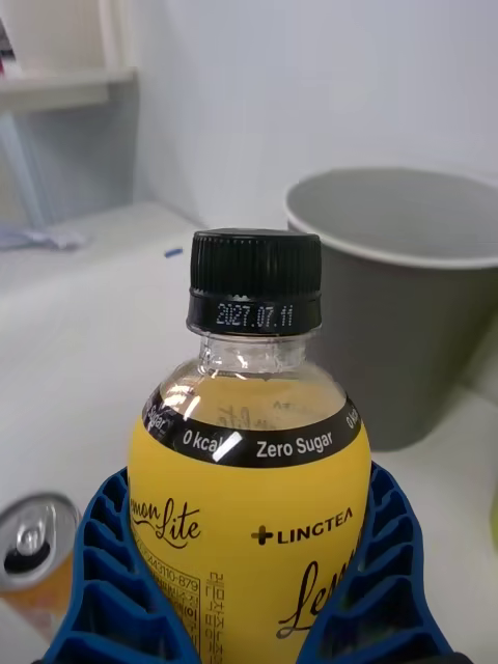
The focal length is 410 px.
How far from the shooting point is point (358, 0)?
0.397m

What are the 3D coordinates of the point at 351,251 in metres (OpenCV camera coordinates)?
(0.073, -0.057, 0.286)

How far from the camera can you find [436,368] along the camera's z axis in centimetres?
33.3

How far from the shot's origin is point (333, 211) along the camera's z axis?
1.388 feet

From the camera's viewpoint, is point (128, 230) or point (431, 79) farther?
point (128, 230)

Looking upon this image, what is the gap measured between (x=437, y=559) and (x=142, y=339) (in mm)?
437

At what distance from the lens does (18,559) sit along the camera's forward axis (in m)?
0.318

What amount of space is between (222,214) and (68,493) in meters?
0.522

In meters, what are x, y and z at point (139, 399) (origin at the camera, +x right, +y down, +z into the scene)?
(-0.131, 0.081, 0.492)

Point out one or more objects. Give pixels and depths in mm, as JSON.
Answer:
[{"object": "orange can", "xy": [37, 561], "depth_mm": 318}, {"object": "gray bin", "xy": [414, 300], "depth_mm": 283}]

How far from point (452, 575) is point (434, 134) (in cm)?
39.5

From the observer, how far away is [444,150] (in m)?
0.389

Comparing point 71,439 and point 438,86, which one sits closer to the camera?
point 438,86

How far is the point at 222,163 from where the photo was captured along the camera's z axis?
67.5 centimetres

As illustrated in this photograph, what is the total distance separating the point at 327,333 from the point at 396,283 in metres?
0.084

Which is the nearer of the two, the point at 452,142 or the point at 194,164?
the point at 452,142

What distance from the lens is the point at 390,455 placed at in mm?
418

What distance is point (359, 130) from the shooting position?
45.2cm
